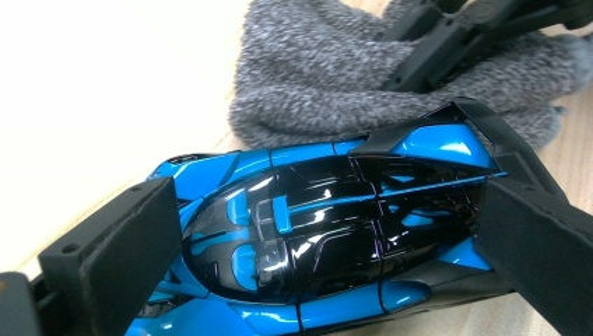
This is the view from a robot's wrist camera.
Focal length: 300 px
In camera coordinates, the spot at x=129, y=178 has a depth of 13.2 centimetres.
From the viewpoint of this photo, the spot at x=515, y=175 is 10.1 centimetres away.
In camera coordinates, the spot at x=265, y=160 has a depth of 11.2 centimetres.
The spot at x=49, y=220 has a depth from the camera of 12.1 centimetres.
